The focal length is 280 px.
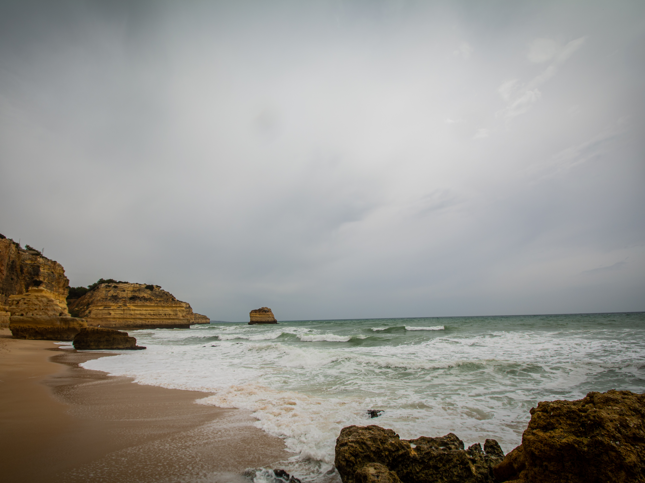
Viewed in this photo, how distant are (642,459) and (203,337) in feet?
106

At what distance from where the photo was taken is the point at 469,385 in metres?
7.60

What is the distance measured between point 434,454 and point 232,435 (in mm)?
2944

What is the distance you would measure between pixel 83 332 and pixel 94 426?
14426mm

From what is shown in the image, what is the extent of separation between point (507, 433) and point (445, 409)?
4.07 ft

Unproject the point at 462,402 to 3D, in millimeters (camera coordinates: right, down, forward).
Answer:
(2917, 3435, 6175)

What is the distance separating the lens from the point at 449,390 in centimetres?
712

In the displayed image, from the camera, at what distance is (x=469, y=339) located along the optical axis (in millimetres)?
19638

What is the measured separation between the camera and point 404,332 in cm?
2671

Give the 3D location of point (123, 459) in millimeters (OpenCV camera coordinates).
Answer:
(-2437, 2672, 3227)

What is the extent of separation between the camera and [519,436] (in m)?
4.46

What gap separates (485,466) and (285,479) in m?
2.00

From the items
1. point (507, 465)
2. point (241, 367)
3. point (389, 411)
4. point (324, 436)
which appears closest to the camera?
point (507, 465)

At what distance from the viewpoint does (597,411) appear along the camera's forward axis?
2.28 meters

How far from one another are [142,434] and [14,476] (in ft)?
4.92

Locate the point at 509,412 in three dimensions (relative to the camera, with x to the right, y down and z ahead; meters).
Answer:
(3.48, 3.26, 5.58)

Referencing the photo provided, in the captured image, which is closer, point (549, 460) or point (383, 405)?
point (549, 460)

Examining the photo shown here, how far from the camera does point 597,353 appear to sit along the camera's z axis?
12.6 metres

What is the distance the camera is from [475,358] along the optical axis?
12.2 metres

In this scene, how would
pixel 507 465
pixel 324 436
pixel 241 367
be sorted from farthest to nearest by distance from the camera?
pixel 241 367 > pixel 324 436 > pixel 507 465

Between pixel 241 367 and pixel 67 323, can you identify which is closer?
pixel 241 367

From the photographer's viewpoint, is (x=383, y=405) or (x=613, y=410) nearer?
(x=613, y=410)

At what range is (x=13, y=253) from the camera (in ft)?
79.0
